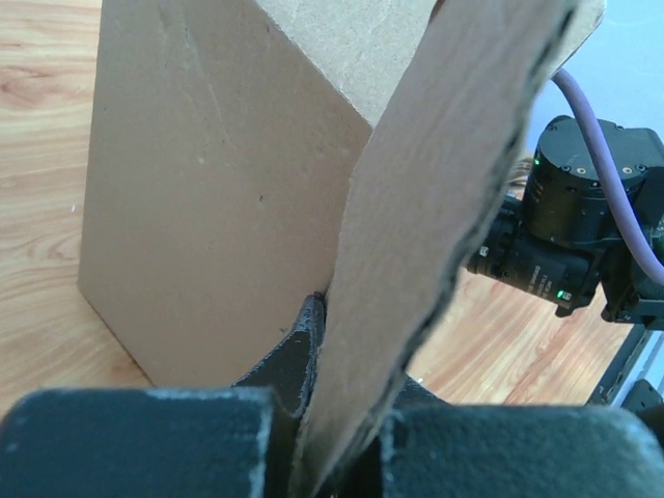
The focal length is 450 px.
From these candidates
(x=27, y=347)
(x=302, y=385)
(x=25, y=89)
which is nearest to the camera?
(x=302, y=385)

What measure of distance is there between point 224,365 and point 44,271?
0.188 m

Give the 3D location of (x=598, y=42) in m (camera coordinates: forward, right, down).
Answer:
(0.689, 0.413, -0.321)

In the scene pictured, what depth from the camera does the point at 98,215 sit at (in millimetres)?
253

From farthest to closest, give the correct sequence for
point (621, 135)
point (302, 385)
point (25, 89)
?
1. point (25, 89)
2. point (621, 135)
3. point (302, 385)

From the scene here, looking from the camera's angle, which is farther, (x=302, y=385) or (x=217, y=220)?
(x=217, y=220)

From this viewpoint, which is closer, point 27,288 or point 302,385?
point 302,385

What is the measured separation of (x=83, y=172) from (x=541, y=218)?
35.7 cm

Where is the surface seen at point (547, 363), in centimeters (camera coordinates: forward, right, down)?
(51.6, 25.0, 13.3)

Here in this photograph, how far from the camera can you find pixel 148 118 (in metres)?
0.189

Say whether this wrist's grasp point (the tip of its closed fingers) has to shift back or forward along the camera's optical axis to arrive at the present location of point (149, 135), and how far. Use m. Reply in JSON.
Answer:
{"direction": "forward", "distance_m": 0.043}

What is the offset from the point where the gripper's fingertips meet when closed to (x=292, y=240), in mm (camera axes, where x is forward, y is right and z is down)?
(1, -13, -22)

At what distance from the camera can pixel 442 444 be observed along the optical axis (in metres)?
0.032

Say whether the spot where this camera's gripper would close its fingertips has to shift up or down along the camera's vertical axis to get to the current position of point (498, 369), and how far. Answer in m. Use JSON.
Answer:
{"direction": "down", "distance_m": 0.110}

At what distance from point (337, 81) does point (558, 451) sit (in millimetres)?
108

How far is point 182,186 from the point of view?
18.7 centimetres

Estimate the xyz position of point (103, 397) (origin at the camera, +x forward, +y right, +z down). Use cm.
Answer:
(3.4, -1.7, 1.1)

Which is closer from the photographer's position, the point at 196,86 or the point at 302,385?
the point at 302,385

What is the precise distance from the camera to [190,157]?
6.97 inches

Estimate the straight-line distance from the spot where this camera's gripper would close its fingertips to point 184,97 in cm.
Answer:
9.5

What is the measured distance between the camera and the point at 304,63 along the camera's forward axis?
0.124m

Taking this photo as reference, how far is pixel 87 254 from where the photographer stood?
28.8 cm

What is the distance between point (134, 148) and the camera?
204mm

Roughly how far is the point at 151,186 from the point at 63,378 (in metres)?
0.167

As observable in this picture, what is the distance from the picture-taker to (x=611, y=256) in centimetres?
27.4

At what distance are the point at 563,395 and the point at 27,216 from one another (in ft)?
1.807

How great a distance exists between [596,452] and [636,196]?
25.8cm
